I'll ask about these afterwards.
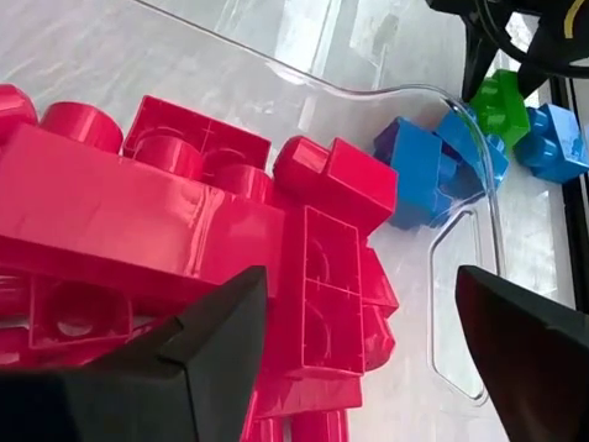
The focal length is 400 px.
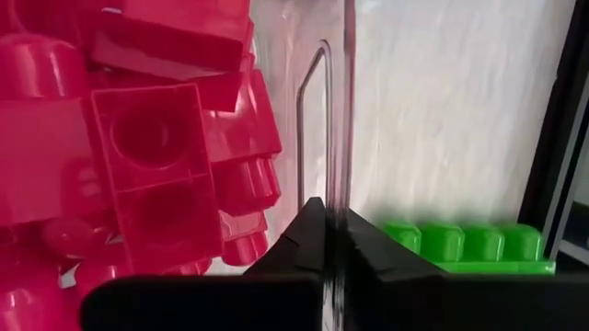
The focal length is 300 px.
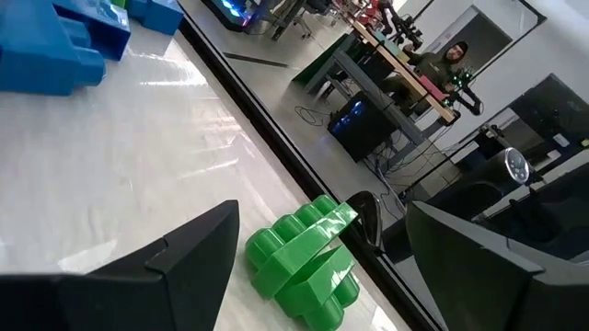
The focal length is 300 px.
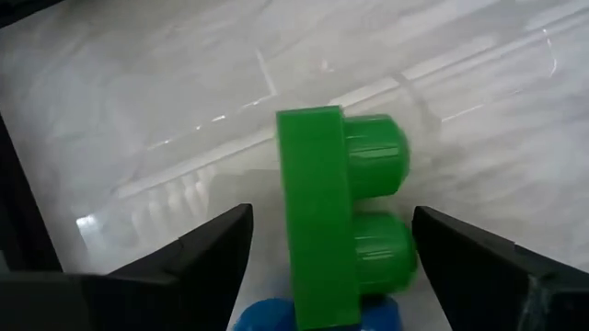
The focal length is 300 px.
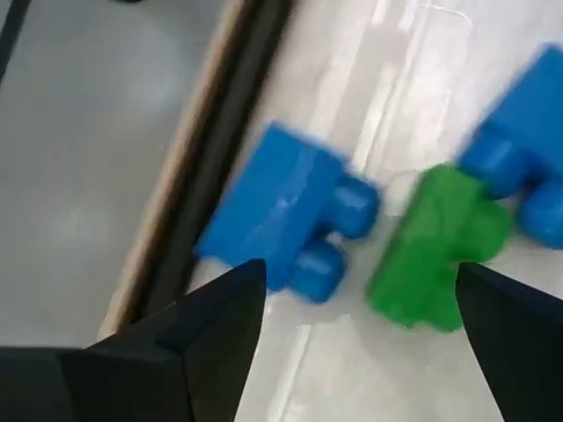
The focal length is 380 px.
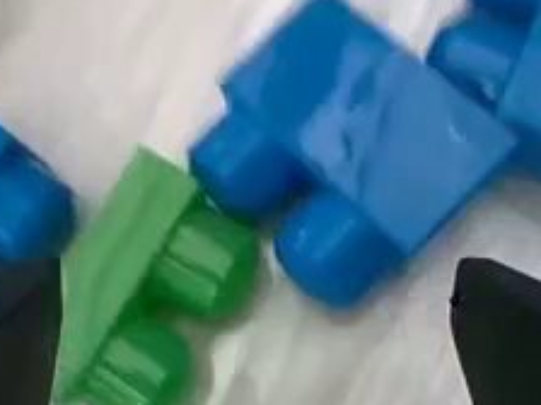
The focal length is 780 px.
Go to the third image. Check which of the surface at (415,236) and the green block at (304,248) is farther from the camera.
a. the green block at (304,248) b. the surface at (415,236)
a.
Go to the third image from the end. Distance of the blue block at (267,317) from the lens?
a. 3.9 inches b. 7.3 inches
a.
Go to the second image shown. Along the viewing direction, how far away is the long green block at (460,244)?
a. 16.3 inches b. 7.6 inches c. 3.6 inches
b.
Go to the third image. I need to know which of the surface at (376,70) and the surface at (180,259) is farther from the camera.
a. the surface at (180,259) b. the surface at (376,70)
b.
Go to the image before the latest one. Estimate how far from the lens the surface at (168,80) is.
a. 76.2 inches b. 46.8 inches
b.
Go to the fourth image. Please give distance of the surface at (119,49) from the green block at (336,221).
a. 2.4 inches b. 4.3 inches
b.
